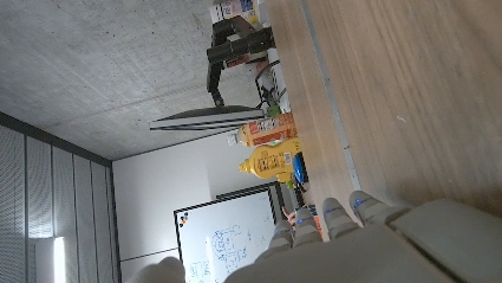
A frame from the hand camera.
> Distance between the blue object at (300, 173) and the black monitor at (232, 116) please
29.1 cm
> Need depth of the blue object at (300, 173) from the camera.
64.9 cm
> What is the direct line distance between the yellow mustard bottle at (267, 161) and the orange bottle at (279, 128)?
9.3 cm
